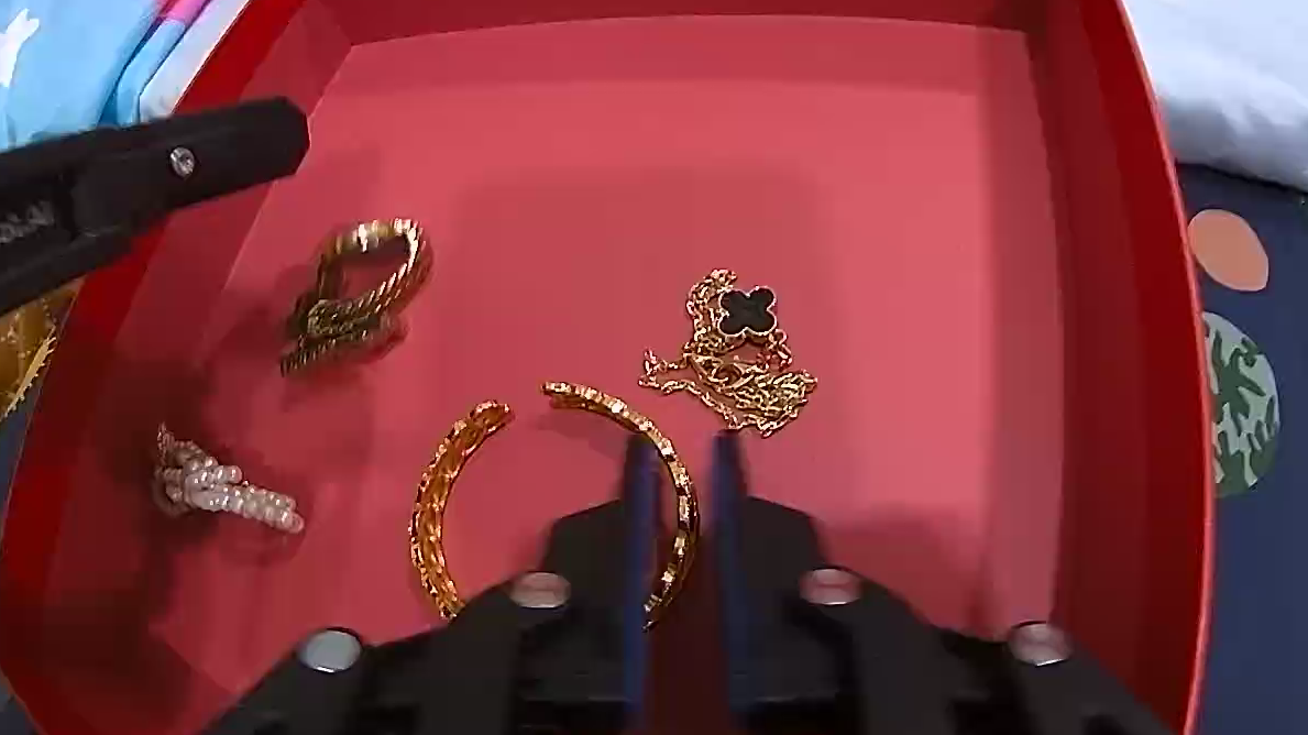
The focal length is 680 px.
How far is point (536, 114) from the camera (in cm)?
18.2
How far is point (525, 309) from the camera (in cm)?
15.3
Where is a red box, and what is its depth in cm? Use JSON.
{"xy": [1133, 167], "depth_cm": 9.7}
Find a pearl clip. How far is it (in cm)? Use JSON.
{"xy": [226, 484], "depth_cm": 13.5}
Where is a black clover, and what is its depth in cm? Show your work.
Position in the image: (742, 354)
Opposite edges: (692, 331), (814, 388)
Apparent size = √((814 - 692)² + (388 - 331)²) = 135 px
Actual size ≈ 2.8 cm
Depth = focal length × actual size / apparent size = 680 × 2.8 / 135 = 14.1 cm
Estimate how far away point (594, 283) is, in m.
0.15
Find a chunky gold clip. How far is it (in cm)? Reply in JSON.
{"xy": [359, 294], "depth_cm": 16.5}
